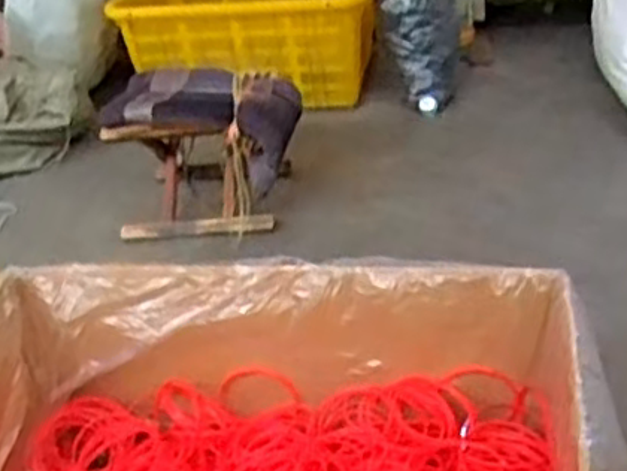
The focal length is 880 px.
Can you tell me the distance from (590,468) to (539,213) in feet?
3.297

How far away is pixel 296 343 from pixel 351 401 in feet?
0.271

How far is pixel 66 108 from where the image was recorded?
6.126ft

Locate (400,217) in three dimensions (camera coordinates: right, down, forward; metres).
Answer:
(0.153, -0.031, 1.538)

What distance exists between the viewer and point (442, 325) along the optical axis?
2.858 ft

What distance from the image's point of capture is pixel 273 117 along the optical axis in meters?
1.511

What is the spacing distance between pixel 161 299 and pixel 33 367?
0.561ft

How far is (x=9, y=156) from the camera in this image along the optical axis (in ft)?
5.934

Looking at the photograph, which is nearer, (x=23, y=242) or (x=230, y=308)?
(x=230, y=308)

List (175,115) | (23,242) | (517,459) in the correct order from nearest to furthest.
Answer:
(517,459) → (175,115) → (23,242)

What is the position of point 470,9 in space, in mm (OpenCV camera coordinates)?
(397, -568, 2192)

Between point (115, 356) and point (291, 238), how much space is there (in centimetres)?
66.7

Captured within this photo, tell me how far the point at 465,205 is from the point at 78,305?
87.9 centimetres

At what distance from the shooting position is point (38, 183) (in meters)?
1.789

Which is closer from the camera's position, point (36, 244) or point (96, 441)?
point (96, 441)

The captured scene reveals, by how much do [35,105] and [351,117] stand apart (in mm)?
668

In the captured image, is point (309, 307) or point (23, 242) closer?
point (309, 307)

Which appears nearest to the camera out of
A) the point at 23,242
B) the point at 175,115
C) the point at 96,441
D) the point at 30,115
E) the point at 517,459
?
the point at 517,459

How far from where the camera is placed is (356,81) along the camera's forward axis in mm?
1964

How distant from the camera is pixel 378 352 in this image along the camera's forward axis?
0.910 meters

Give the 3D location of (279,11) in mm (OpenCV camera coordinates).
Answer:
(-73, -487, 1912)

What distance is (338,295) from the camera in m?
0.881

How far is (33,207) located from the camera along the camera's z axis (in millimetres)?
1728
